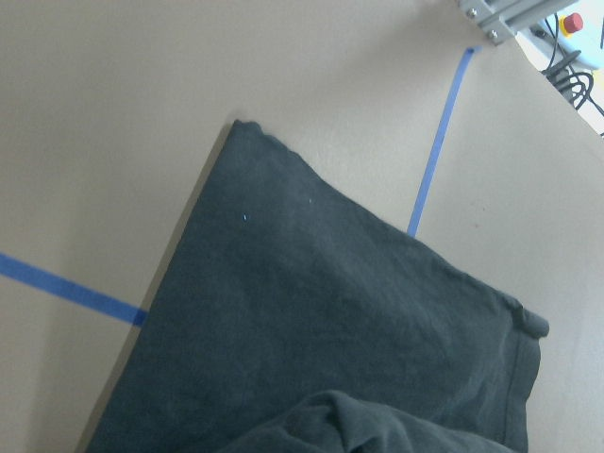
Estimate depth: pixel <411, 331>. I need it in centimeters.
36.0 centimeters

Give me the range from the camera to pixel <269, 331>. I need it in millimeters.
298 millimeters

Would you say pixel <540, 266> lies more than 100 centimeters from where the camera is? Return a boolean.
false

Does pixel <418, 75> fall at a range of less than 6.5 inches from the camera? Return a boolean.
false

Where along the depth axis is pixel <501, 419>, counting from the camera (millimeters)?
404 millimeters

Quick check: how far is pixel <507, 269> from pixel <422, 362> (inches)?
5.8 inches

